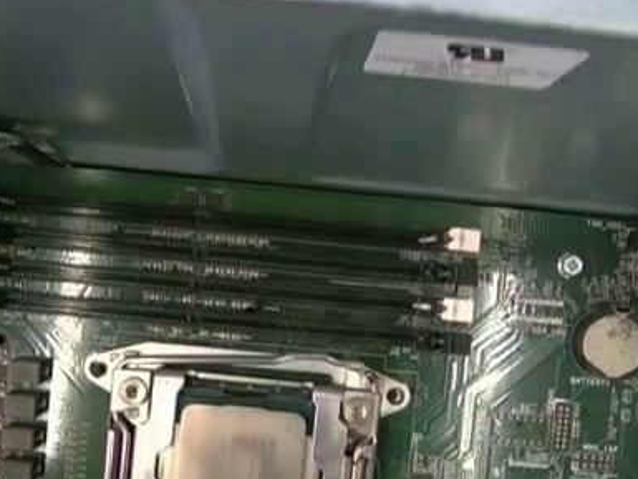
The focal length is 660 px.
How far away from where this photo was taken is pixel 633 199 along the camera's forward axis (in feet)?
0.653

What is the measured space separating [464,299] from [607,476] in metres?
0.079

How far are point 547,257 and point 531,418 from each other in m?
0.052

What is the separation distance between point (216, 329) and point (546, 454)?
113 mm

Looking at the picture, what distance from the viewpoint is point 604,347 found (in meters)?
0.211

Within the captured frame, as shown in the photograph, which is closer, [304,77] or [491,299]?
[304,77]

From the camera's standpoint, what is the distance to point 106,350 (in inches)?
7.85

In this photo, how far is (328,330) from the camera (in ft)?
0.677

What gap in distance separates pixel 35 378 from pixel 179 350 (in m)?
0.045

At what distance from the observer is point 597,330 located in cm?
21.1

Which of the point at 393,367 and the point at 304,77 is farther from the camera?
the point at 393,367

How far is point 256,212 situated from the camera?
207 mm

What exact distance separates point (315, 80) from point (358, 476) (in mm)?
129

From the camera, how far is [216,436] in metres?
0.194

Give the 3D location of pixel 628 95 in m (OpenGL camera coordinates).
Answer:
(0.049, 0.023, -0.112)

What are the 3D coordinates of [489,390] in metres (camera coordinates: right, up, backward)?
(0.054, -0.048, -0.212)

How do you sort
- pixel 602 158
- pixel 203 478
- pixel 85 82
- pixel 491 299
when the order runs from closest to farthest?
pixel 85 82 < pixel 602 158 < pixel 203 478 < pixel 491 299

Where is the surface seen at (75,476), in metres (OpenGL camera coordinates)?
(-0.076, -0.074, -0.195)

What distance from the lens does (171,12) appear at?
9.4cm

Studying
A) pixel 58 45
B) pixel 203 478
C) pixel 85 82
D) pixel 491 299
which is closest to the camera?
pixel 58 45

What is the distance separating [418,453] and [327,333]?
1.89 inches

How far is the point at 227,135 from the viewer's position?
0.529 feet
